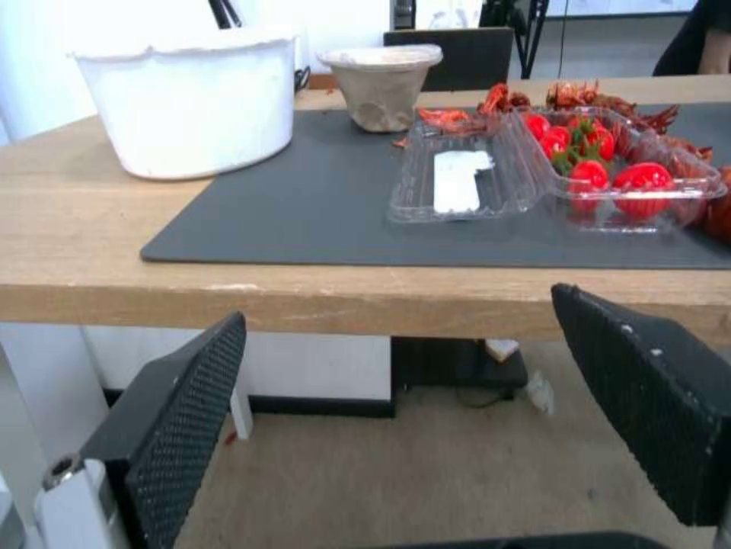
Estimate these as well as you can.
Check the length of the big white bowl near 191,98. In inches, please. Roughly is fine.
approx. 7 inches
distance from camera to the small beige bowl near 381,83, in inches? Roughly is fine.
approx. 16 inches
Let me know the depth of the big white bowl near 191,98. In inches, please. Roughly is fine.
approx. 13 inches
